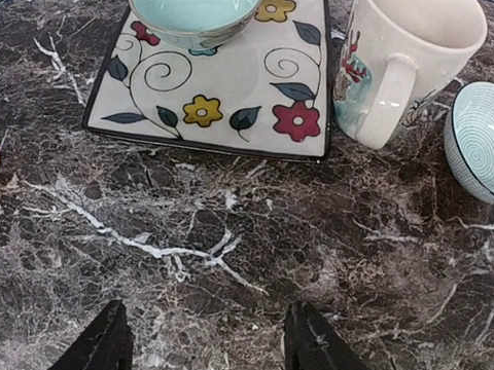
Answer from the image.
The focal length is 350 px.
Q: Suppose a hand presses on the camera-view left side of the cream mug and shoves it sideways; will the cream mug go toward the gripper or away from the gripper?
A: away from the gripper
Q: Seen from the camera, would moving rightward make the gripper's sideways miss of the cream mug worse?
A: no
